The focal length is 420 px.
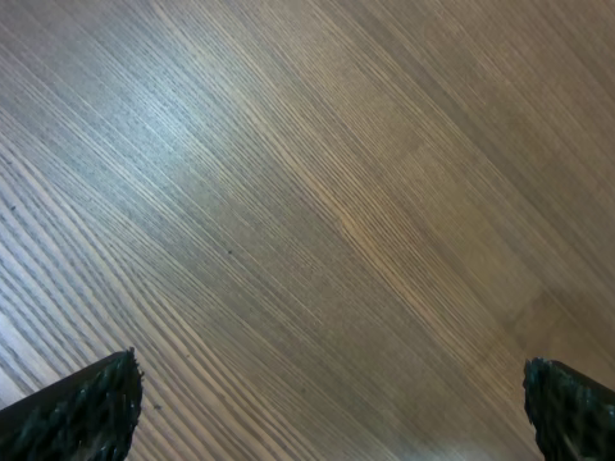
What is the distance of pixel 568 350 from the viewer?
337 mm

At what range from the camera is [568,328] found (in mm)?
338

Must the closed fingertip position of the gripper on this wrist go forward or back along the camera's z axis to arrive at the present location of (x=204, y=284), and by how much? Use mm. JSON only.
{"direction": "forward", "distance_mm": 196}

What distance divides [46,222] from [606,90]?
0.474 meters

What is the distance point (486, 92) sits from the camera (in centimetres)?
34.3

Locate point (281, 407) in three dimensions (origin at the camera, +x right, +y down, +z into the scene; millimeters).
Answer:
(-18, 124, 292)

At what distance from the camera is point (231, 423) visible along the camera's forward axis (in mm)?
286

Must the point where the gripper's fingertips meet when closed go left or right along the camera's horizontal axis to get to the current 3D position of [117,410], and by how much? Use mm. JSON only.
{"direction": "left", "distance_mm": 47}

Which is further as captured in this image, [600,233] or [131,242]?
[600,233]

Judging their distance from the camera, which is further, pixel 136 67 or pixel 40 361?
pixel 136 67

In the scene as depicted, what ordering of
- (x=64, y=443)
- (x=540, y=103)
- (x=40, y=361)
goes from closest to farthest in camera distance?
(x=64, y=443)
(x=40, y=361)
(x=540, y=103)

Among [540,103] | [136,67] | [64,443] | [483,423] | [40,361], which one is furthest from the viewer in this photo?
[540,103]

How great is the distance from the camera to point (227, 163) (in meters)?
0.299

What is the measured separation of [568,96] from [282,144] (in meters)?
0.267

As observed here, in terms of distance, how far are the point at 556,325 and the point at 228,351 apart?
270 millimetres

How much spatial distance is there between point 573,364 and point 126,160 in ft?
1.273

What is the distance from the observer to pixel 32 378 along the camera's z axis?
0.884 feet

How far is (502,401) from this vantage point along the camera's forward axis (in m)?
0.322

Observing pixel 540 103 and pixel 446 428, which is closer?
pixel 446 428

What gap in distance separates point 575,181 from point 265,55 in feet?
0.942

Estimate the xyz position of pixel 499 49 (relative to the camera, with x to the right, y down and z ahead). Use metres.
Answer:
(0.168, -0.159, 0.349)

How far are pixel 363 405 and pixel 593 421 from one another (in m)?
0.250

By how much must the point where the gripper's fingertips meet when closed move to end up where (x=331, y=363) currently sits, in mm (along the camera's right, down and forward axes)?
(10, 62, 206)

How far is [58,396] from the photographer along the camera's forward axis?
0.244 feet

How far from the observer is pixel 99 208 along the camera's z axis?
0.929 feet

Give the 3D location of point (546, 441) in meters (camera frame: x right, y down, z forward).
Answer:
(0.053, 0.047, 0.087)

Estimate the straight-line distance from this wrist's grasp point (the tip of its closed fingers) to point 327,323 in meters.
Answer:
0.211
